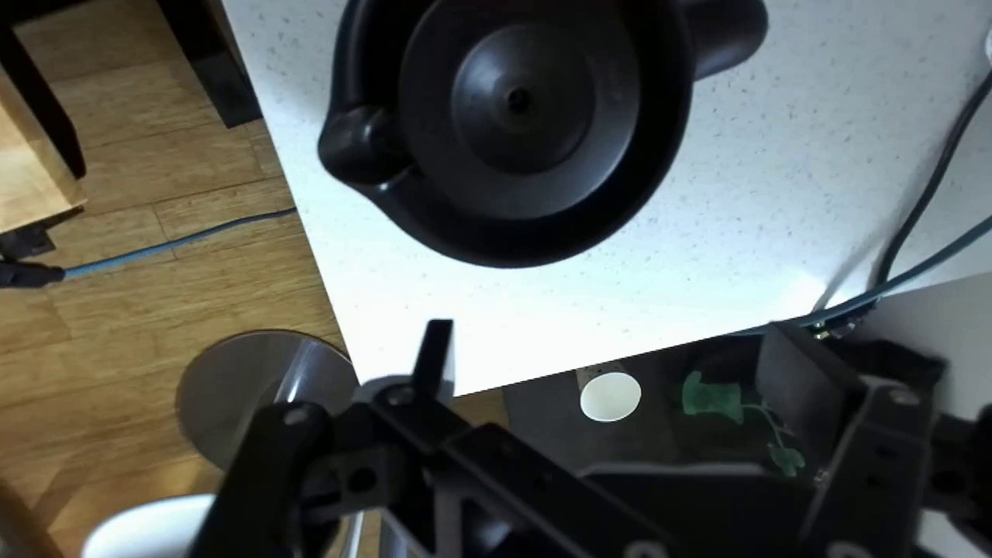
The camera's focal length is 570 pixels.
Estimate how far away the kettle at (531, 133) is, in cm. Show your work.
Physical size ≈ 13.9 cm
Opposite edges: (322, 133), (683, 133)
Size in pixels = 683 - 322 = 361 px
Distance = focal length × physical size / size in pixels = 570 × 13.9 / 361 = 21.9 cm
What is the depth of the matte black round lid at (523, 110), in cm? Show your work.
Physical size ≈ 8.9 cm
Opposite edges: (398, 110), (638, 110)
Size in pixels = 638 - 398 = 240 px
Distance = focal length × physical size / size in pixels = 570 × 8.9 / 240 = 21.1 cm
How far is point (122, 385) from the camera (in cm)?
137.0
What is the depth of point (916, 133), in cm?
42.2
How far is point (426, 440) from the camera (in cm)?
10.0
